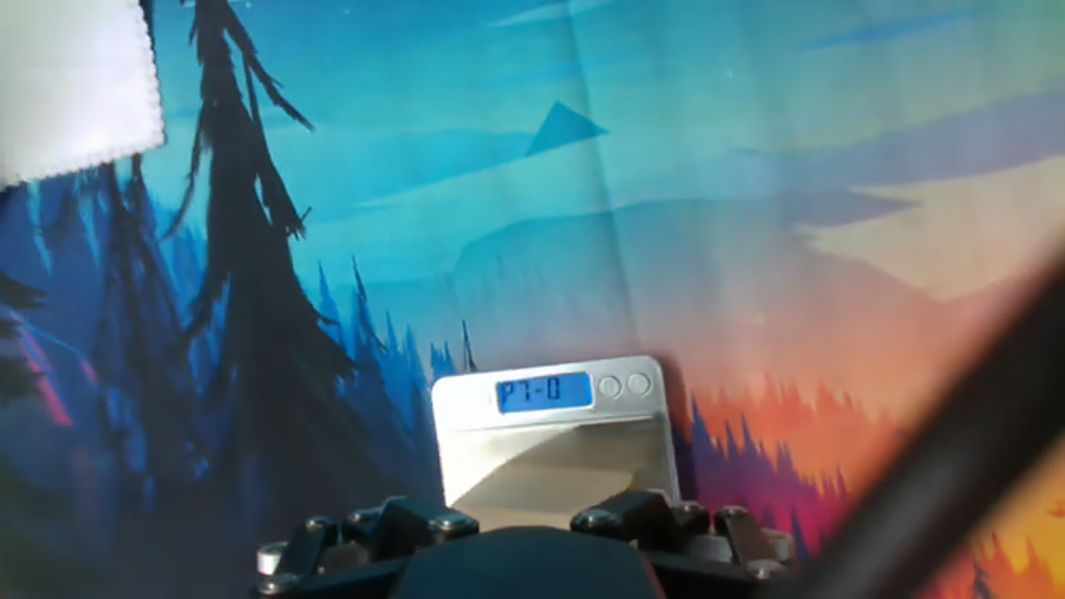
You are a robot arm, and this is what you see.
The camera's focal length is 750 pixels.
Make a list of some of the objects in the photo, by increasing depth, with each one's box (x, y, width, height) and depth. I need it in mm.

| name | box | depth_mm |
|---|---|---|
| silver digital scale | [431, 356, 250, 175] | 334 |
| white cloth | [0, 0, 163, 190] | 405 |

